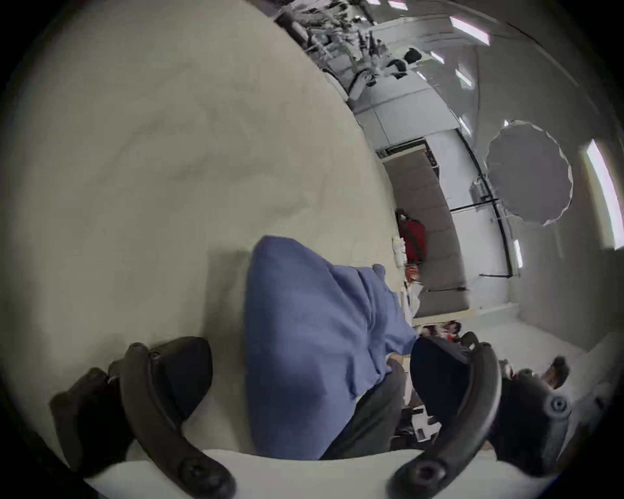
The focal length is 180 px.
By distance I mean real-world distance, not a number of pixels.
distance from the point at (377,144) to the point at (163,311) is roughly 315 centimetres
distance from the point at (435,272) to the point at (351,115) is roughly 97 centimetres
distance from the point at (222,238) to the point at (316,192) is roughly 15 centimetres
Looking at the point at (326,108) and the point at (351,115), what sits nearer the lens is the point at (326,108).
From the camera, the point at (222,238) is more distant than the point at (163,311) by 4 centimetres.
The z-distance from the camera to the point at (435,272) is 89 centimetres.
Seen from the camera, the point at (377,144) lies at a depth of 249 centimetres.
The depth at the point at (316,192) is 22 centimetres.
